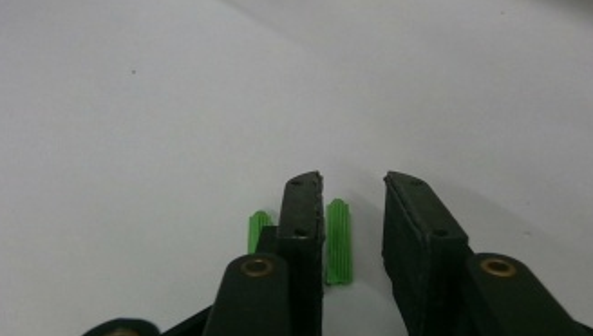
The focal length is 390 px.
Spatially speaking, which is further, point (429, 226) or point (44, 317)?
point (44, 317)

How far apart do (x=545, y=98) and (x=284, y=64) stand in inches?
3.56

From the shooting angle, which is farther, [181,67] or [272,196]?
[181,67]

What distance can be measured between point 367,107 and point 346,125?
0.033 feet

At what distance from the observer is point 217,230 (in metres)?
0.124

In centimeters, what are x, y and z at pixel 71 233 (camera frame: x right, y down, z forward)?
(-7.4, 2.2, 13.2)

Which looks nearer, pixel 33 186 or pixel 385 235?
pixel 385 235

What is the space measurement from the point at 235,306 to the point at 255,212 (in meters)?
0.063

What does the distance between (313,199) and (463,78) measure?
8.0cm

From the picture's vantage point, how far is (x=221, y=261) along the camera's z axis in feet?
0.392

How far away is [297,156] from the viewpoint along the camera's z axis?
0.429 feet

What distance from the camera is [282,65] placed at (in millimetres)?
148

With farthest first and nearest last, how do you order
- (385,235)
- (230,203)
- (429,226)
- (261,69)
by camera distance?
(261,69), (230,203), (385,235), (429,226)

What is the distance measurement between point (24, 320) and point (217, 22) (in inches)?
4.91

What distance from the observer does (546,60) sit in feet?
0.429

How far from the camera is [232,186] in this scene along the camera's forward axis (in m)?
0.130

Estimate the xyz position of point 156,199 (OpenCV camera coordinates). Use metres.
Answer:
(-0.046, 0.011, 0.133)

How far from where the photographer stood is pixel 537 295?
0.059m

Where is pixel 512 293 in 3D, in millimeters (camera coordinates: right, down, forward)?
(34, 20, 60)

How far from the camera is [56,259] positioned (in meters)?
0.129

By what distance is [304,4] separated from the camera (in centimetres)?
16.1

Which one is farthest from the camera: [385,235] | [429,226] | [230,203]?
[230,203]

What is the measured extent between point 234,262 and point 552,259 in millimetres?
88
